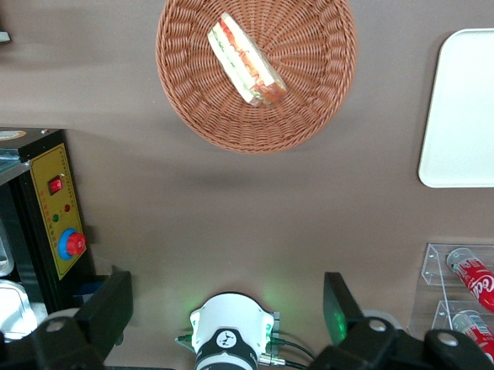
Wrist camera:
In the left-right direction, how far is the basket located at x=194, y=102 from the fingers?

3.3 inches to the left

How far are you from the sandwich located at x=245, y=60? Measure from the fingertips.

13.4 inches

In gripper-forward terms, how far away is the basket located at x=194, y=102 from the tips?

15.4 inches

From what the wrist cam shows, up or down to be dead-on the basket located at x=194, y=102?

up

